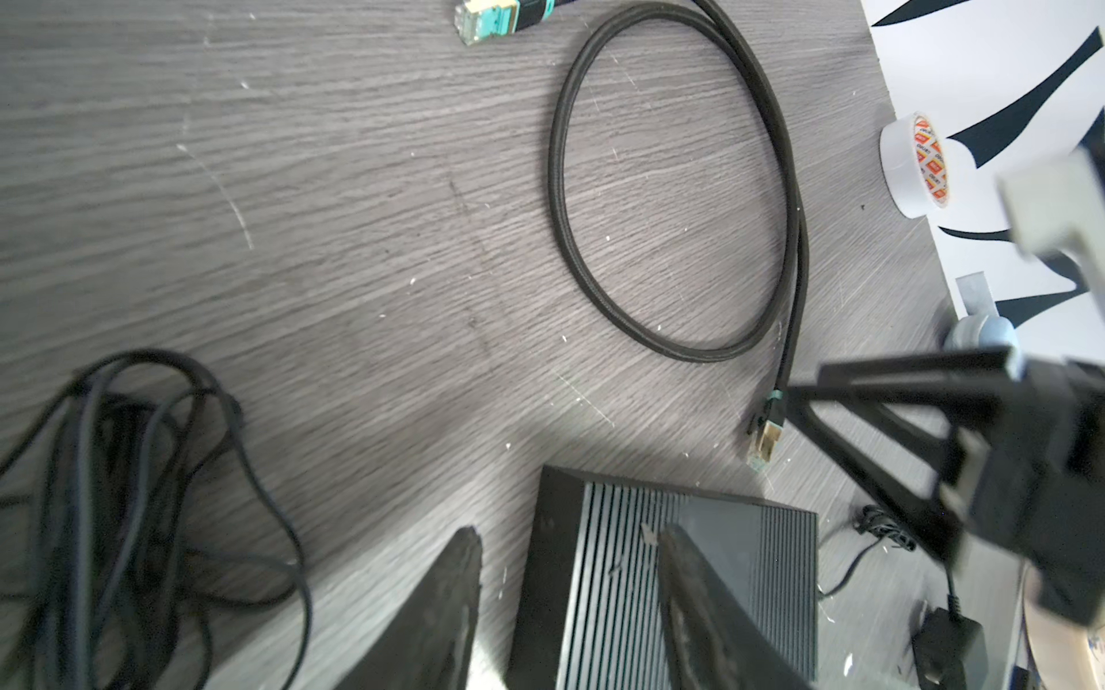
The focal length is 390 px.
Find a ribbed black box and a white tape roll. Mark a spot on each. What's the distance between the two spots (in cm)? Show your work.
Ribbed black box: pixel (589, 636), depth ≈ 11.5 cm
White tape roll: pixel (911, 154), depth ≈ 35.0 cm
Difference across the image ≈ 38.6 cm
Depth difference = 35.0 - 11.5 = 23.5 cm
Total distance = √(difference across the image² + depth difference²) = √(38.6² + 23.5²) = 45.2 cm
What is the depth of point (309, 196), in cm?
11.6
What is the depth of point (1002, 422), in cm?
12.2
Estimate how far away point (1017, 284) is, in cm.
42.9
